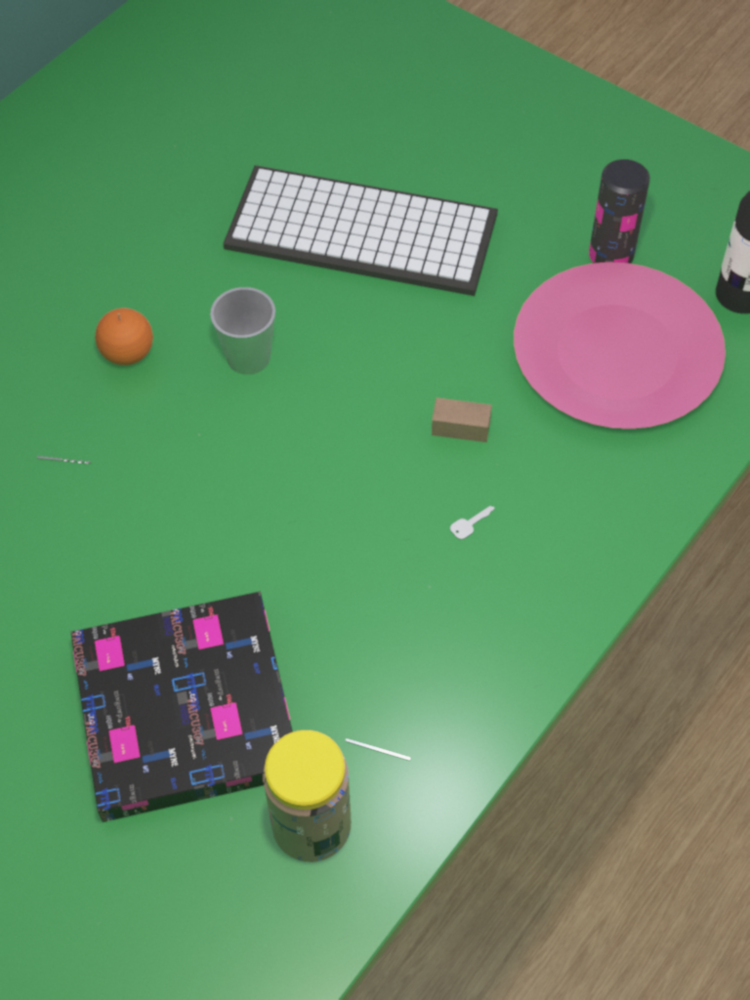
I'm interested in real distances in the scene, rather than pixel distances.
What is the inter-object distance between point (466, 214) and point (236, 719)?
692mm

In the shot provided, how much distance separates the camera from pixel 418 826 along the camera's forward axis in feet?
4.571

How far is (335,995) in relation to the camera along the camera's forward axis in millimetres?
1312

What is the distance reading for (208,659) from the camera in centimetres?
145.3

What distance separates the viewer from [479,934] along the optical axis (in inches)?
87.89

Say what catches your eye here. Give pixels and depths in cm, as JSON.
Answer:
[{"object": "jar", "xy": [308, 796], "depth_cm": 125.9}, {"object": "keyboard", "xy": [362, 229], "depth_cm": 176.4}]

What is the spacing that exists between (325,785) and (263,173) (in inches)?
33.20

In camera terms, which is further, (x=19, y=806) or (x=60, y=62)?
(x=60, y=62)

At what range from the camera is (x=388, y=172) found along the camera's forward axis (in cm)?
183.7

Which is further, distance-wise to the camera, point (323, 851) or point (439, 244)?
point (439, 244)

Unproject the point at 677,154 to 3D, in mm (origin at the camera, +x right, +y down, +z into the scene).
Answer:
(371, -423, 1849)

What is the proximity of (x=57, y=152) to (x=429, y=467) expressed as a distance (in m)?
0.648

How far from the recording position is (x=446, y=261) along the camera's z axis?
173.8 cm

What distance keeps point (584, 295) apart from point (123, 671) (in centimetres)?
68.0

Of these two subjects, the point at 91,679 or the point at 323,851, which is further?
the point at 91,679

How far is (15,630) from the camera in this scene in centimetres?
150.5

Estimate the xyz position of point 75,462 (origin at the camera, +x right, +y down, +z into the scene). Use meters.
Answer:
(-0.320, -0.040, 1.612)

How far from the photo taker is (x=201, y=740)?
4.618ft
